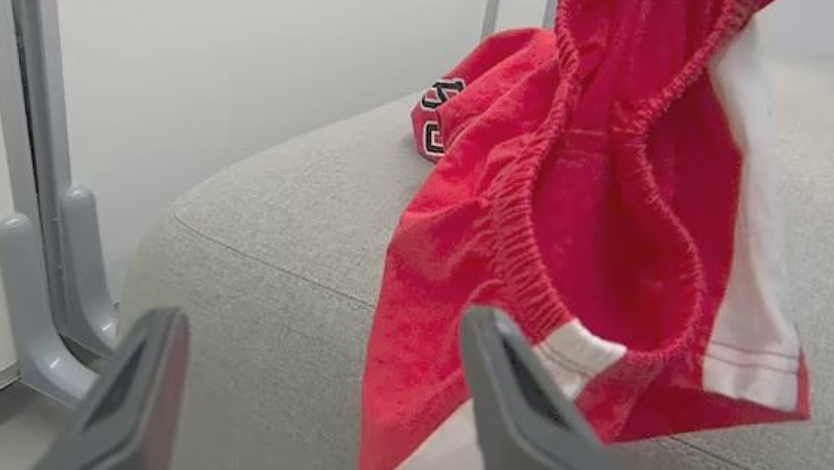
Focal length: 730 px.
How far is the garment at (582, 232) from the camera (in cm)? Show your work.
Physical size ~ 12.9 cm
Endpoints: (404, 213), (781, 255)
Size in the image = sqrt((781 - 404)**2 + (255 - 213)**2) = 379 px
Depth = focal length * physical size / size in the image = 730 * 12.9 / 379 = 24.8 cm
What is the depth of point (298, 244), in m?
0.458
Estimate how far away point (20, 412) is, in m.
0.809
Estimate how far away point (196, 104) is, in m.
0.856
